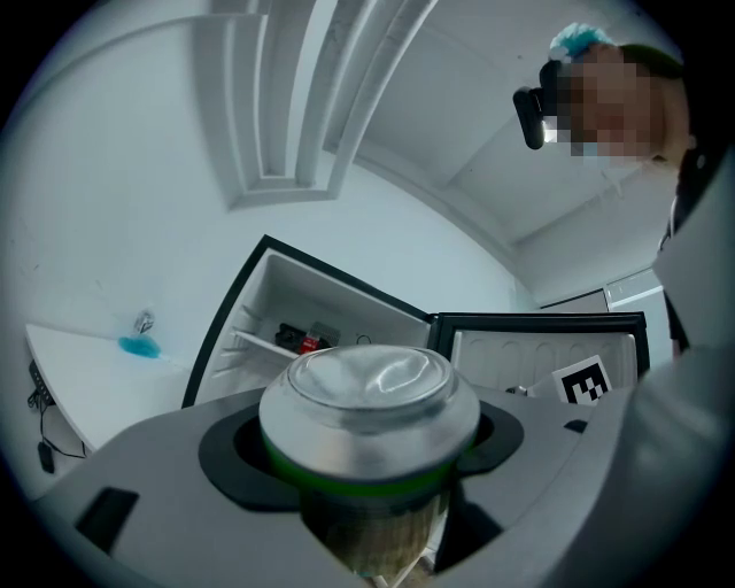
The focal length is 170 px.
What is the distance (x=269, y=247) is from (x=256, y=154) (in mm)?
973

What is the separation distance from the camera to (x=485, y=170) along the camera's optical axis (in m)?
1.533

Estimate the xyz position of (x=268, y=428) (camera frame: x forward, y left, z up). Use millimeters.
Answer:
(54, 40, -54)

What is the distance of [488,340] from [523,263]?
9.336ft

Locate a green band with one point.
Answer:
(365, 487)

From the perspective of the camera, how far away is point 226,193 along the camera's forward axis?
2.259 ft

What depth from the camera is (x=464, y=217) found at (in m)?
1.716

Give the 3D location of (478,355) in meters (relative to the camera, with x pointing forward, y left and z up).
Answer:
(0.270, -0.199, -0.106)

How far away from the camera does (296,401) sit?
0.218 feet

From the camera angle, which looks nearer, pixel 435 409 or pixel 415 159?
pixel 435 409

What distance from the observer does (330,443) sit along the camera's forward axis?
0.051m

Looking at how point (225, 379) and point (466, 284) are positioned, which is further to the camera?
point (466, 284)

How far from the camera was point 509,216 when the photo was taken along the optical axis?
191.8 centimetres

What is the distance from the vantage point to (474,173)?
63.98 inches

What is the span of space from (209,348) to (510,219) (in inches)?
123.00

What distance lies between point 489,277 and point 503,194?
4.163 ft

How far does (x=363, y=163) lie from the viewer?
4.279 ft

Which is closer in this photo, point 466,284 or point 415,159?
point 466,284
